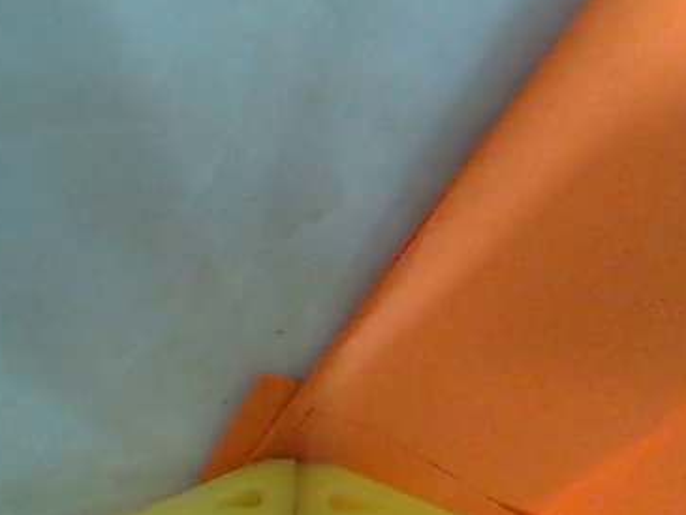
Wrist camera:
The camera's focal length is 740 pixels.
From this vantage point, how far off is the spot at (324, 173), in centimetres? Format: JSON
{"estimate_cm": 8.2}

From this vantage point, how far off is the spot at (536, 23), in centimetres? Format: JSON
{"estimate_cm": 8.3}

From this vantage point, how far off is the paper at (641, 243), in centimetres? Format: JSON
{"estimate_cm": 9.3}

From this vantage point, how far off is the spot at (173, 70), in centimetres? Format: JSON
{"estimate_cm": 7.4}

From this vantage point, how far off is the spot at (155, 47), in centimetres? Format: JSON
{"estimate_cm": 7.3}

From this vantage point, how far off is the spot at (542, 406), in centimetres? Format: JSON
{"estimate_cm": 9.7}

